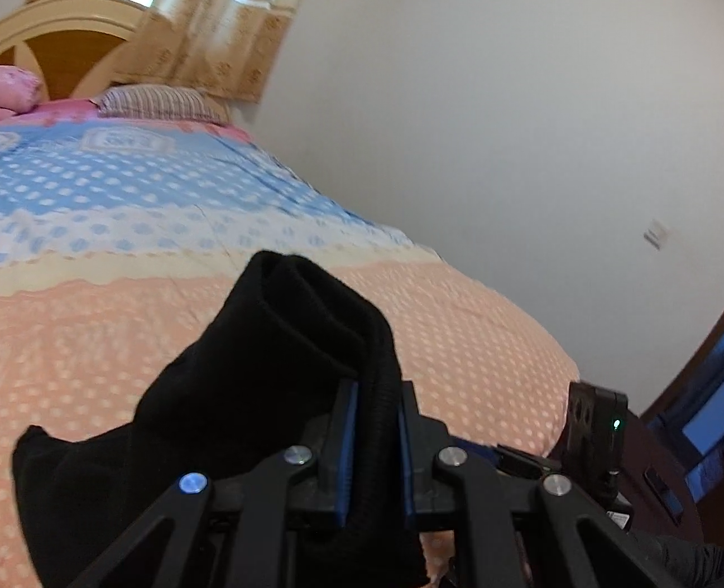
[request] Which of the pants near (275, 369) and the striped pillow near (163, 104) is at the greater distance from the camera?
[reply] The striped pillow is farther.
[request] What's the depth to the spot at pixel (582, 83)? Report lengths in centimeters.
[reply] The depth is 93.1 centimeters.
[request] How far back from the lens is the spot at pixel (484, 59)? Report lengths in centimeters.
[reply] Somewhere near 115.2 centimeters.
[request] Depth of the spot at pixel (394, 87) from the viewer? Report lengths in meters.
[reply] The camera is 1.464 meters from the spot at pixel (394, 87).
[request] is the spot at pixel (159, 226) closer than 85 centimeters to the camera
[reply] Yes.
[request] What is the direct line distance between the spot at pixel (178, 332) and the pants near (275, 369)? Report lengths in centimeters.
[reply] I get 25.9 centimeters.
